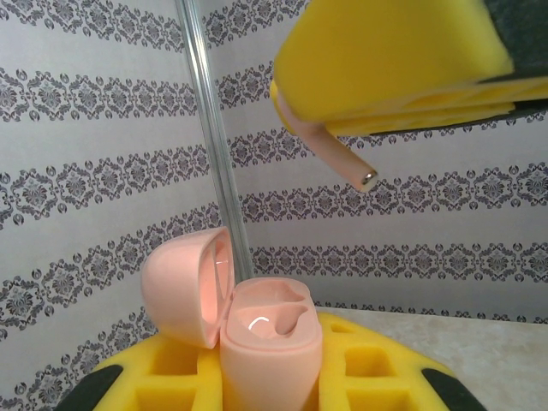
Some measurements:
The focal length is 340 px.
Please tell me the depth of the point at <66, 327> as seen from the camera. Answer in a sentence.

By my estimate, the point at <66, 327> is 19.1 inches from the camera.

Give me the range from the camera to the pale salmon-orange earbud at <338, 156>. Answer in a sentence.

The distance from the camera to the pale salmon-orange earbud at <338, 156> is 3.0 inches.

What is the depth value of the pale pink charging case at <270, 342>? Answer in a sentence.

Measured from the camera, the pale pink charging case at <270, 342> is 2.4 inches away.

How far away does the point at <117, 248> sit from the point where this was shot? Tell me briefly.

The depth of the point at <117, 248> is 22.4 inches.

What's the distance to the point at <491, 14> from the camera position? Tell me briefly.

The camera depth at the point at <491, 14> is 2.0 inches.

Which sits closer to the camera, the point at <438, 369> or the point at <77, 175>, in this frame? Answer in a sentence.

The nearer to the camera, of the point at <438, 369> and the point at <77, 175>, is the point at <438, 369>.

